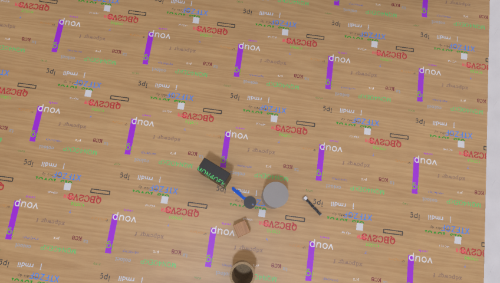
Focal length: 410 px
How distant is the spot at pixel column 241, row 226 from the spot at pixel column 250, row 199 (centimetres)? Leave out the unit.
5

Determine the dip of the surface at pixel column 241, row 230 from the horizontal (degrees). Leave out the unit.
0

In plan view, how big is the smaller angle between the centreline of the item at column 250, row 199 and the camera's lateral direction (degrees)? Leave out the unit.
31

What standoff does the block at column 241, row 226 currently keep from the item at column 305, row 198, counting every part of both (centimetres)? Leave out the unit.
11

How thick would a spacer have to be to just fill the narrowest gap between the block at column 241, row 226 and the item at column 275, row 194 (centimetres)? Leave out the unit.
4

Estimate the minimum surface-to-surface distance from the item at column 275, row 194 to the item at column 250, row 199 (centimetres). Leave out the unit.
1

